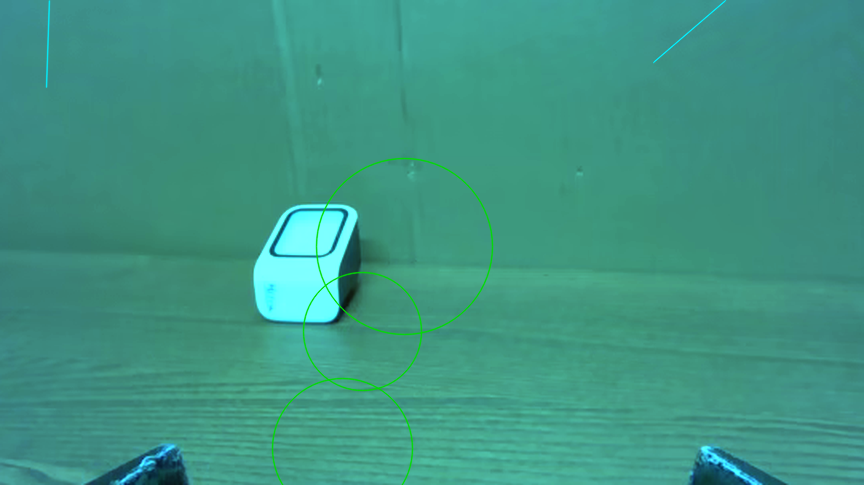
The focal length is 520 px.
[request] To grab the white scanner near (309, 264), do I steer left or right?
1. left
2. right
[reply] 1
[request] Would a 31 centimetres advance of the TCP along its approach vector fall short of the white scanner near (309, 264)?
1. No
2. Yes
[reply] 2
